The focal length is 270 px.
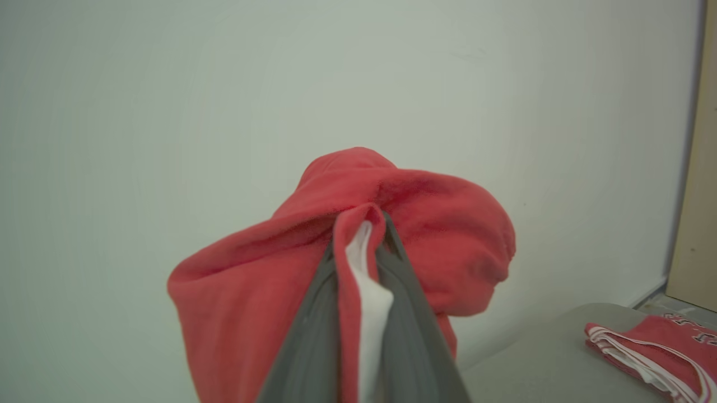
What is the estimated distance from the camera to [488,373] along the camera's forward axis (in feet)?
1.408

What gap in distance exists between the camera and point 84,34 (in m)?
0.274

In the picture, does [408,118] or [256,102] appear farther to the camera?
[408,118]

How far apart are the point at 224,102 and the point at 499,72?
49.7 cm

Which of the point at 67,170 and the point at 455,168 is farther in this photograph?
the point at 455,168

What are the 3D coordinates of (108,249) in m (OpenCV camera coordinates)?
(-0.299, 0.042, 0.312)

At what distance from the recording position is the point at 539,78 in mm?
573

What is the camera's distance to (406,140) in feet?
1.514

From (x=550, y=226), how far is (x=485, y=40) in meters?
0.495

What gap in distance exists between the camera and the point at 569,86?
0.625 metres

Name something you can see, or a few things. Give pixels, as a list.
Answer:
- red garment (430, 218)

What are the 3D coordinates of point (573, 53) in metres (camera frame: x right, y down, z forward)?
(0.506, -0.382, 0.620)

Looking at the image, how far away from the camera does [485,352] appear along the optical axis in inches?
24.86

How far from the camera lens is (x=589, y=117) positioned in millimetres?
679

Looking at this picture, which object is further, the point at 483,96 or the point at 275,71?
the point at 483,96

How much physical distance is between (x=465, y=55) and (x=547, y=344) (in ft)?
1.788

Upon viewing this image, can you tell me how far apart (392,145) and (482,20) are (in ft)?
0.976

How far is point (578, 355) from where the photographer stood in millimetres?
447
